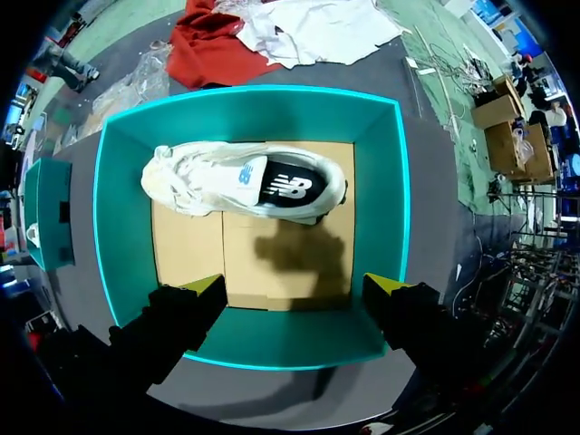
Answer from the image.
[request] How far off is the spot at <261, 259> from whoever took this picture?
[reply] Roughly 29 cm.
[request] How far off is the spot at <228, 268> from whoever took this picture?
[reply] Roughly 29 cm.
[request] How far off is the spot at <419, 209> from whoever took this picture?
[reply] Roughly 32 cm.
[request] How far off is the spot at <342, 207> from whoever took this picture?
[reply] Roughly 29 cm.
[request] How far off is the spot at <386, 62> from whoever took this picture?
[reply] Roughly 107 cm.
[request] How far off is the spot at <448, 138> from whoever took this picture?
[reply] Roughly 32 cm.
[request] Camera-to-spot at <133, 239> range?
[reply] Roughly 22 cm.
